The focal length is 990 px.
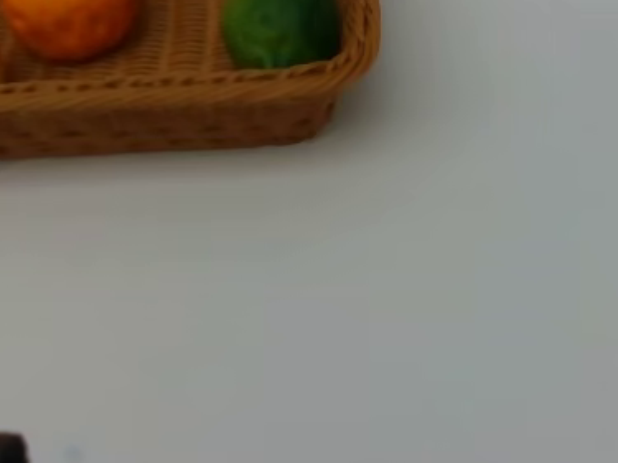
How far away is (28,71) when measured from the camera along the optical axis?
59.0 centimetres

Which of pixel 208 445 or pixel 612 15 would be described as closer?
pixel 208 445

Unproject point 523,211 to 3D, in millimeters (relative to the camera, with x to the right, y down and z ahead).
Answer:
(108, -10, 494)

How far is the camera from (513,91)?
1.836 feet

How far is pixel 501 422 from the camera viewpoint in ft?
1.353

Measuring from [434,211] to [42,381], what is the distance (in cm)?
20.2

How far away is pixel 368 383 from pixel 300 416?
0.033m

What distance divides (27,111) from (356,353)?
0.638 ft

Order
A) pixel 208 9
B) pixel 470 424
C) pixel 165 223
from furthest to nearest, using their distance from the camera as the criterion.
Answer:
pixel 208 9 > pixel 165 223 > pixel 470 424

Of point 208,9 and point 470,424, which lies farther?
point 208,9

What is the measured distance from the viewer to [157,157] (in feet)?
1.788

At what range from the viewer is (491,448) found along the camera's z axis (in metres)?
0.405

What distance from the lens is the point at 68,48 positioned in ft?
1.866

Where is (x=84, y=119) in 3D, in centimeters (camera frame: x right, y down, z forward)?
(-11.2, -5.6, 50.7)

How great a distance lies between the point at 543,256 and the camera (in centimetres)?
47.3

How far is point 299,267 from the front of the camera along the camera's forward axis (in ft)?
1.580

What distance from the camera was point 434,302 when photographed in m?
0.460

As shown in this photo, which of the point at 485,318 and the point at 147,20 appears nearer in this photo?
the point at 485,318

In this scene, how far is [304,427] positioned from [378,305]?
2.83 inches

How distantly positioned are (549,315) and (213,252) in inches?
6.51

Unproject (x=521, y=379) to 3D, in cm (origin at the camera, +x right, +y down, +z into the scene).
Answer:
(9.2, 6.4, 42.6)

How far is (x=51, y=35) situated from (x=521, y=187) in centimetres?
27.1

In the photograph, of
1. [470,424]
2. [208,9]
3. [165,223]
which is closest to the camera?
[470,424]
